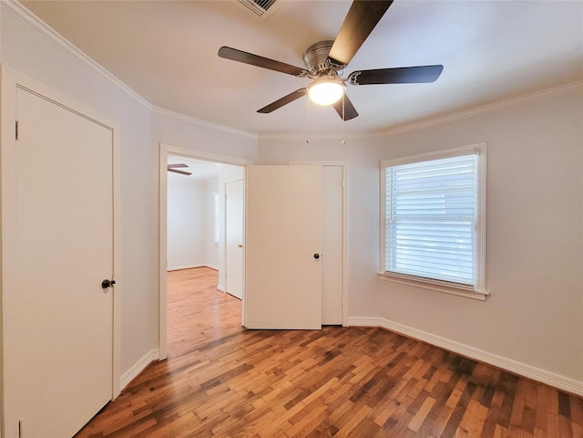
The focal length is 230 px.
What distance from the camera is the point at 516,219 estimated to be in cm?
205

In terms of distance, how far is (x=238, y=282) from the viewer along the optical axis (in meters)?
4.00

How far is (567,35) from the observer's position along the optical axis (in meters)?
1.32

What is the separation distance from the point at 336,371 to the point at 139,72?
287cm

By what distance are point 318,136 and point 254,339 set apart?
255 centimetres

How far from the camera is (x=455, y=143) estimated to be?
2.36 metres

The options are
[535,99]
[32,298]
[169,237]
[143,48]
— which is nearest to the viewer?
[32,298]

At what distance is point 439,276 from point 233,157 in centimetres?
268

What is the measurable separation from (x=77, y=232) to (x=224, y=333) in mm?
1906

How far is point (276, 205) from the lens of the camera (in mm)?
2807

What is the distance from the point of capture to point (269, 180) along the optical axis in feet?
9.20

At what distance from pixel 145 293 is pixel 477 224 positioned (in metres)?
3.23

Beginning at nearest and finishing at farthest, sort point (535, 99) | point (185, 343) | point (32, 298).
point (32, 298) < point (535, 99) < point (185, 343)

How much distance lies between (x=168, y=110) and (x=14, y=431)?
239cm

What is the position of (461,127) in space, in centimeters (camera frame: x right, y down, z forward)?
(173, -93, 233)

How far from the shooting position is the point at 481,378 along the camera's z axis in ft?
6.49

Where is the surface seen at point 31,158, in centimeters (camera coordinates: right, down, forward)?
(-135, -31, 119)

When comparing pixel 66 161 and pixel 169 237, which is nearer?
pixel 66 161

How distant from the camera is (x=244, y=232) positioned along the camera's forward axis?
9.40 ft

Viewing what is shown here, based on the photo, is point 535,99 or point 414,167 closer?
point 535,99

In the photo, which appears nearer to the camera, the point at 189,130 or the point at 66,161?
the point at 66,161

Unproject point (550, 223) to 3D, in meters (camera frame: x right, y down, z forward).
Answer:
(2.15, 0.03, 1.90)

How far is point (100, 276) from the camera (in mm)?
1633
